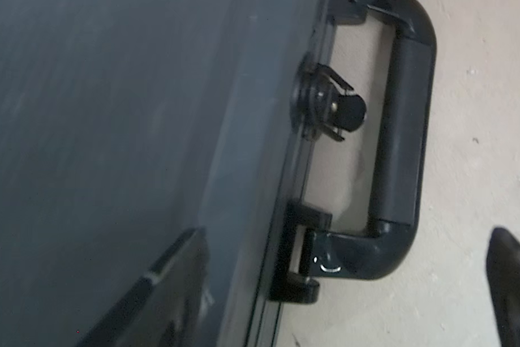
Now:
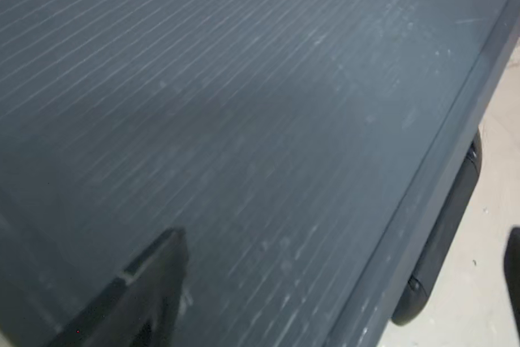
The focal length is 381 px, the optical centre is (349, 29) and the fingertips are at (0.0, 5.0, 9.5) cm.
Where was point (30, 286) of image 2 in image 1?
out of view
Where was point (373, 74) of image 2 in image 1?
[98, 106]
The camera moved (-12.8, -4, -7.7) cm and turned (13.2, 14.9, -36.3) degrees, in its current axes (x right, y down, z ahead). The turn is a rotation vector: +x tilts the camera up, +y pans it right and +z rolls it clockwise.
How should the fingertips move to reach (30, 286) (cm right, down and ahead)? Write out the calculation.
Same point in image 1: out of view, so can't triangulate
Estimated depth ≈ 10.5 cm
Right of the camera ≈ -8.8 cm
Down from the camera ≈ 6.7 cm
From the fingertips = (right, down, depth) - fingertips = (-8.8, 6.7, 10.5) - (0.0, 5.0, 9.5) = (-8.8, 1.7, 1.0) cm
If I closed now, would that point be between the fingertips? no
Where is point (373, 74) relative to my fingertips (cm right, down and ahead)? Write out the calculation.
Same point in image 1: (98, 106)
Lens distortion: small
Corrected for the turn = (98, 106) rotated by (-13.2, -14.9, 36.3) degrees = (-110, -26)
Shift in x = -110 - 373 = -483 px
Pixels from centre = -110 - 349 = -459 px
Depth = (focal length · move right - pixels from centre · move ahead) / shift = (381 · (-12.8) - (-459) · (-7.7)) / (-483) = (-4876.8 - 3534.3) / (-483) = -8411.1 / (-483) = 17.4 cm
Right of the camera ≈ 1.1 cm
Down from the camera ≈ 1.9 cm
From the fingertips = (right, down, depth) - fingertips = (1.1, 1.9, 17.4) - (0.0, 5.0, 9.5) = (1.1, -3.1, 7.9) cm
If I closed now, would that point be between the fingertips? no
